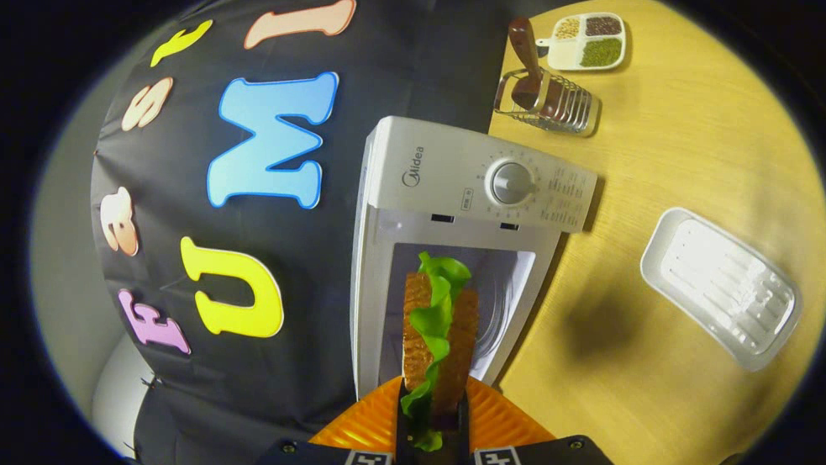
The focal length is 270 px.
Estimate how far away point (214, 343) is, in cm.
59.0
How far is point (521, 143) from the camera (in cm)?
38.2
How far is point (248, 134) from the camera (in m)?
0.418
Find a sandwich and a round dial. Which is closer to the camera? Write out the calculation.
Sandwich: pixel (440, 318), depth ~ 11.0 cm
Round dial: pixel (512, 179), depth ~ 20.5 cm
Depths: 11.0 < 20.5
Answer: sandwich
